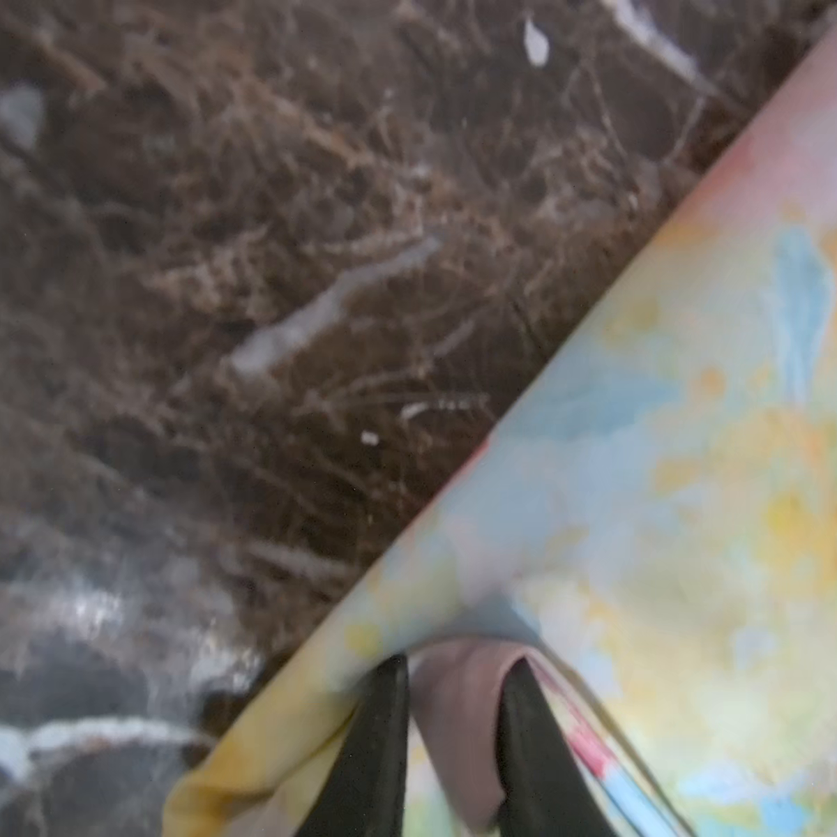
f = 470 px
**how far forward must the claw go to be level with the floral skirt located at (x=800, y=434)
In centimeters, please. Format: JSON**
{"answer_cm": 2.4}

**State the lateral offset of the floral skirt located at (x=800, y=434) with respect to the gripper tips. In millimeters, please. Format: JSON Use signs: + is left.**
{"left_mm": -74}

